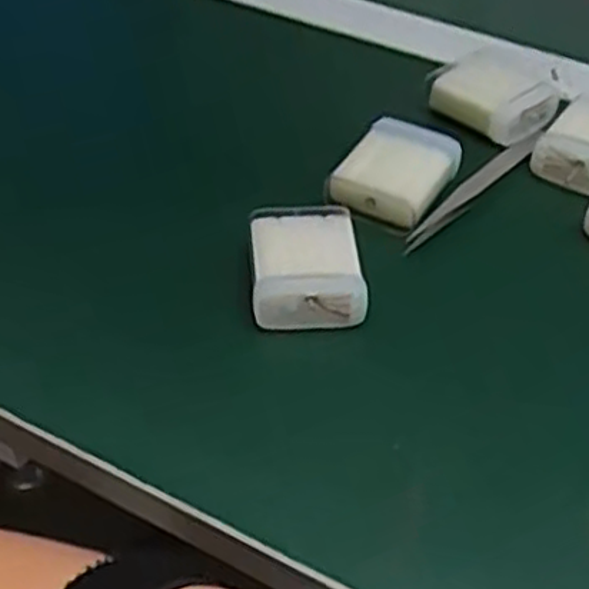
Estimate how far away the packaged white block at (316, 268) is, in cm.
34.6
